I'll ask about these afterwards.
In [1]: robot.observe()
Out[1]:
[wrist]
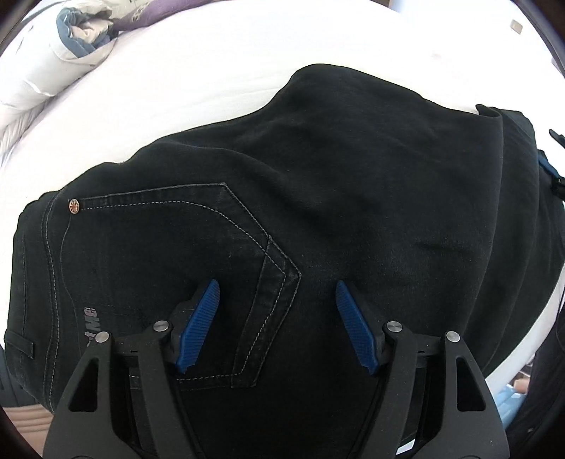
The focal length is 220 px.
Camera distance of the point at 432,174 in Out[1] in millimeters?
141 millimetres
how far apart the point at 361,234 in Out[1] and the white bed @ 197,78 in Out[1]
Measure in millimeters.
225 millimetres
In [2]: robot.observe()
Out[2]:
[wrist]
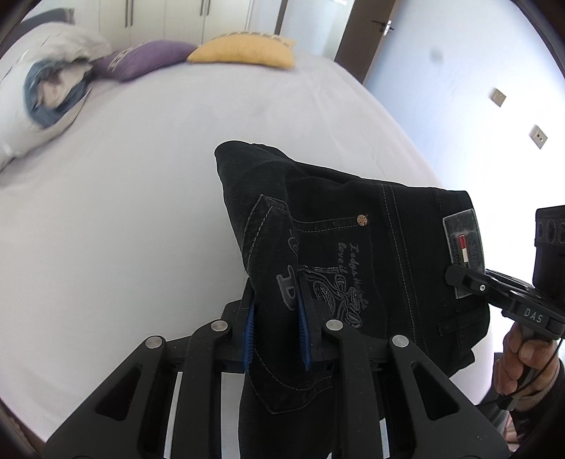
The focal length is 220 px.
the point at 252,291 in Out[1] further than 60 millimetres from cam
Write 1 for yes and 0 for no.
1
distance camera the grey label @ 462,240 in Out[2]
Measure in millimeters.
158 millimetres
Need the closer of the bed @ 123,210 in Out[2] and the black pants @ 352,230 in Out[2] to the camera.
the black pants
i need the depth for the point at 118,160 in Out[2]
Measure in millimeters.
285 millimetres
